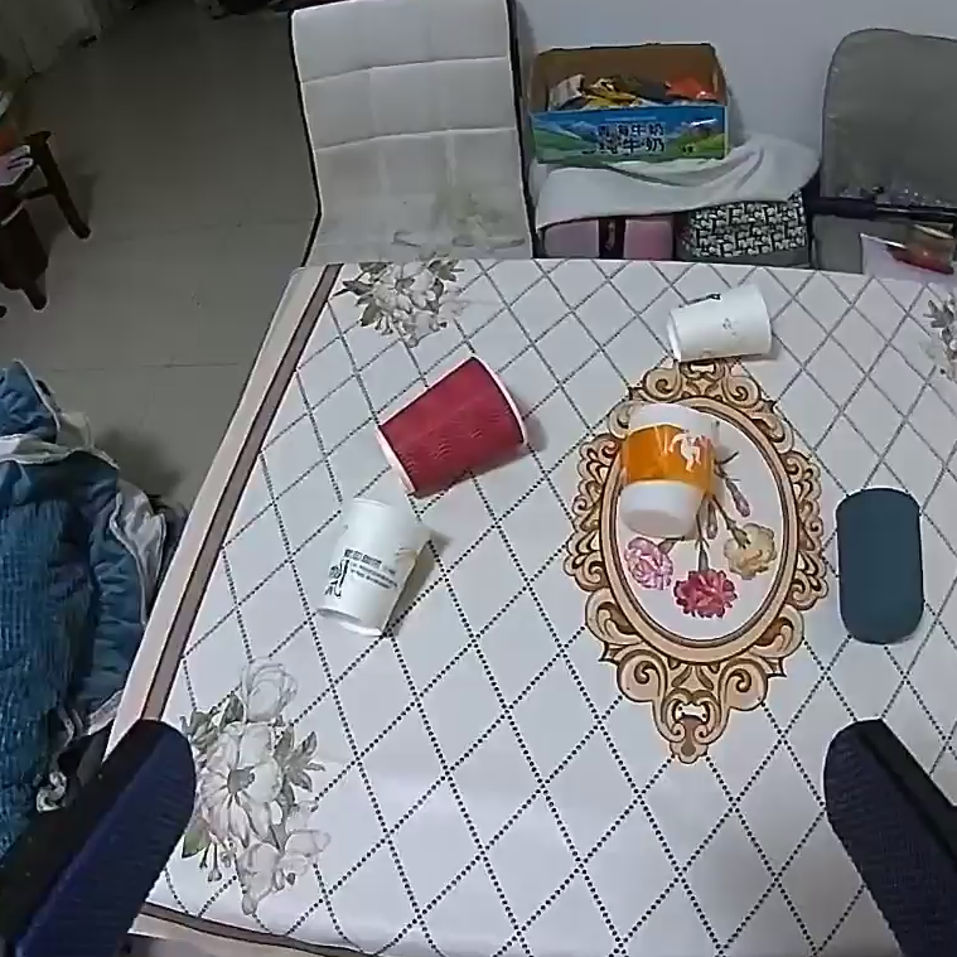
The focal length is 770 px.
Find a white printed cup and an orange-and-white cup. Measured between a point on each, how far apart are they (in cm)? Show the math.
White printed cup: at (375, 560), depth ~ 57.0 cm
Orange-and-white cup: at (665, 469), depth ~ 58.8 cm
Offset in the image plane ~ 23.1 cm
Depth offset = 58.8 - 57.0 = 1.8 cm
Straight-line distance = sqrt(offset in the image plane**2 + depth offset**2) = sqrt(23.1**2 + 1.8**2) = 23.2 cm
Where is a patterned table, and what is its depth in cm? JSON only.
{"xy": [501, 841], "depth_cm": 49.8}
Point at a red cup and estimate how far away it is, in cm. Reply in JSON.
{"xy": [457, 425], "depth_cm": 63.0}
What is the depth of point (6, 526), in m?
0.92
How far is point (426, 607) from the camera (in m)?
0.61
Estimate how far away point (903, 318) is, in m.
0.75
